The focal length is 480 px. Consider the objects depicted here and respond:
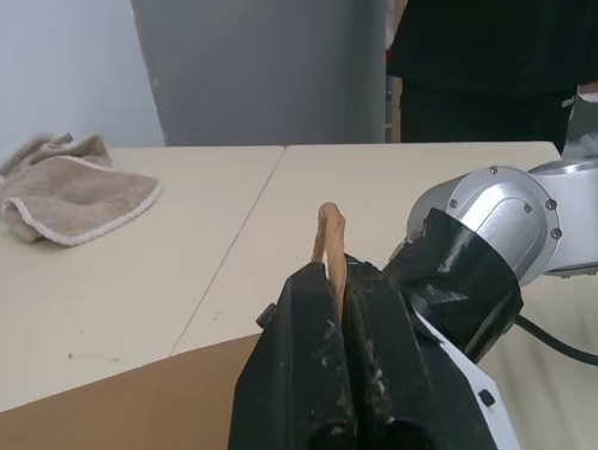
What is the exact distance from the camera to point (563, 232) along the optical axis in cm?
22.5

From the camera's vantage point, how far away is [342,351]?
2.51 inches

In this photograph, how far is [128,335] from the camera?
419 mm

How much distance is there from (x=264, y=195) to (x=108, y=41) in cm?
49.3

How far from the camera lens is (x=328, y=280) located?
0.080 meters

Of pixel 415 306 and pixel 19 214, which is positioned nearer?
pixel 415 306

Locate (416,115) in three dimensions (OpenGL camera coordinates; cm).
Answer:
(24.2, 22.5, -99.0)

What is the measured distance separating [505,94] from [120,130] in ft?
2.438

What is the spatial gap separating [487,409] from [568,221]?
123 millimetres

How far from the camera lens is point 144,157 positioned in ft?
2.534

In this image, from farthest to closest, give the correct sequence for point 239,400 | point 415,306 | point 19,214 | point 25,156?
point 25,156
point 19,214
point 415,306
point 239,400

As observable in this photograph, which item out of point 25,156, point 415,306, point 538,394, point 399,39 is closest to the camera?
point 415,306

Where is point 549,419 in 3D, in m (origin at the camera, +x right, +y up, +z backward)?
(0.166, -0.129, -0.309)

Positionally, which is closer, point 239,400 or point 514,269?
point 239,400

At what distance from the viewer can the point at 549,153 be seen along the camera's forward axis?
69.9cm

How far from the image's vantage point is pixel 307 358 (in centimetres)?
6.2

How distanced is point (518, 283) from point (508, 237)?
2.2 centimetres

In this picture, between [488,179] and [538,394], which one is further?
[538,394]

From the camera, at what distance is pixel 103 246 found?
0.553 m

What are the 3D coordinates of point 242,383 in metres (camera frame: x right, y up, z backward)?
(-0.008, -0.022, -0.064)

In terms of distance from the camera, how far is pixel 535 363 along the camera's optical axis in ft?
1.140

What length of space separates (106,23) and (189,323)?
0.678m
